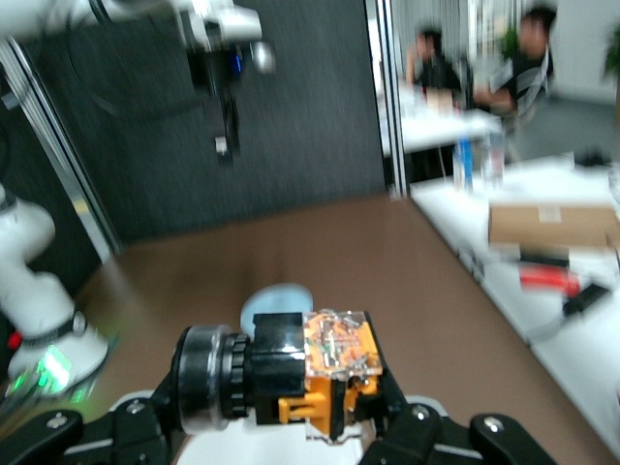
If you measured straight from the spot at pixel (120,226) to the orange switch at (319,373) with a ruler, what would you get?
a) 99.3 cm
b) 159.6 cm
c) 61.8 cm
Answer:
b
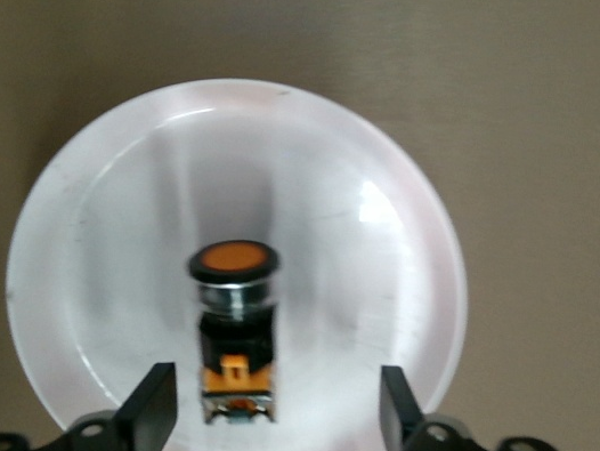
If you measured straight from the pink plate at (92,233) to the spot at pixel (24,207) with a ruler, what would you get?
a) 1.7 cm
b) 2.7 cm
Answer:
b
